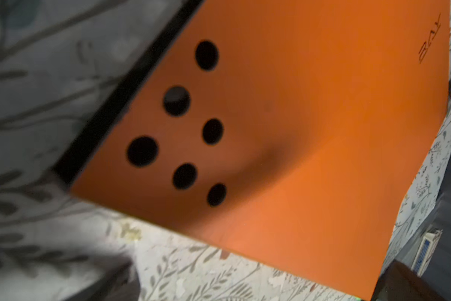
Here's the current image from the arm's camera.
Operator: How close are the fingertips to the orange cover at 315,35, distance-wise in meters?
Robot: 0.095 m
